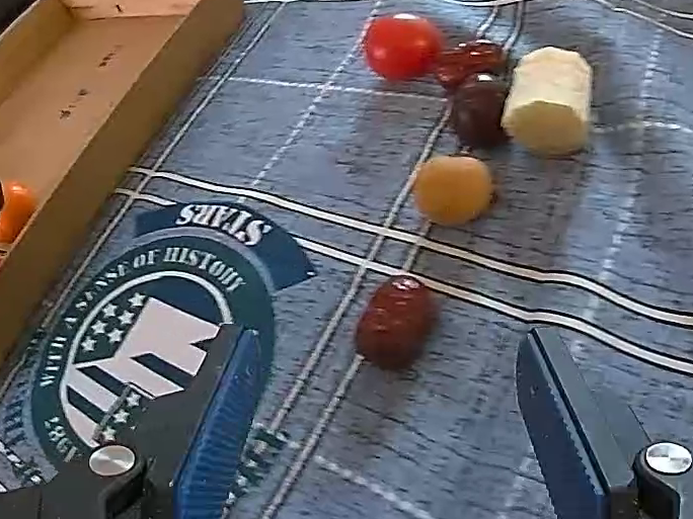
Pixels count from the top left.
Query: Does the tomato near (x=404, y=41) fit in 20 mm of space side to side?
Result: no
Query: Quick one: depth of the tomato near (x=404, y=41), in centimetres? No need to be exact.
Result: 28 cm
